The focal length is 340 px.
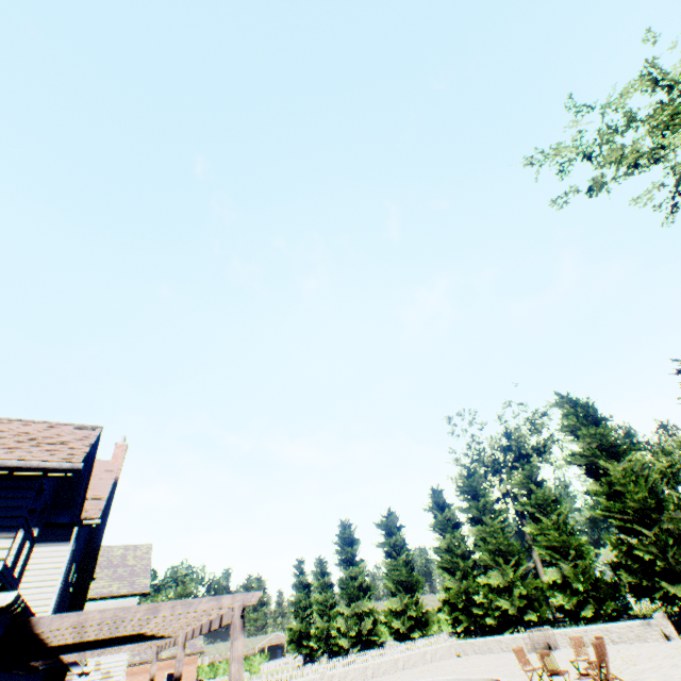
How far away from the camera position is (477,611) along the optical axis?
89.2 feet

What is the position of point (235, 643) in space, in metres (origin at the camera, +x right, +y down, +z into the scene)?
(-1.51, 4.37, 4.91)

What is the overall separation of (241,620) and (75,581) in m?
14.5

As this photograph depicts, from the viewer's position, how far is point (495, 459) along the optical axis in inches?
1623

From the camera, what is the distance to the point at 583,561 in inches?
864

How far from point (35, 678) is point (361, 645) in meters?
37.0

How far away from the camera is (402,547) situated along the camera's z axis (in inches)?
1423

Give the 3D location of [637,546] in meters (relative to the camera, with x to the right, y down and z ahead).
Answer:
(16.36, 11.33, 18.73)

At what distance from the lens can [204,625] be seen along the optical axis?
261 inches

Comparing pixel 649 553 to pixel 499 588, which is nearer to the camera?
pixel 649 553

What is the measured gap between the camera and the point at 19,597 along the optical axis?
3.91 m

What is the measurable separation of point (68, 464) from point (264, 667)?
74576 mm

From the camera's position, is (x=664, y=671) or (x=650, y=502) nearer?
(x=664, y=671)

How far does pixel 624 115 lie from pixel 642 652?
22.9m

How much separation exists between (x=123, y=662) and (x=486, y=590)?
25700 mm

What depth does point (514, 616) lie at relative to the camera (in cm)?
2484

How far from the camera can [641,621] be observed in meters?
16.9

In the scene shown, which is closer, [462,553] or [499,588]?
[499,588]

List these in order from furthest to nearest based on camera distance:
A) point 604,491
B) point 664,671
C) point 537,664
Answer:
point 604,491 → point 537,664 → point 664,671

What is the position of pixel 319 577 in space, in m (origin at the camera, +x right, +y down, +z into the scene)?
(-2.76, 31.44, 45.22)

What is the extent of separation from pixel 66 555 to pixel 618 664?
21054mm

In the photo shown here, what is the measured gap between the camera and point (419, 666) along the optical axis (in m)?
23.2

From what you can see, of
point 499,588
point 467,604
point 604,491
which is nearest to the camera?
point 604,491
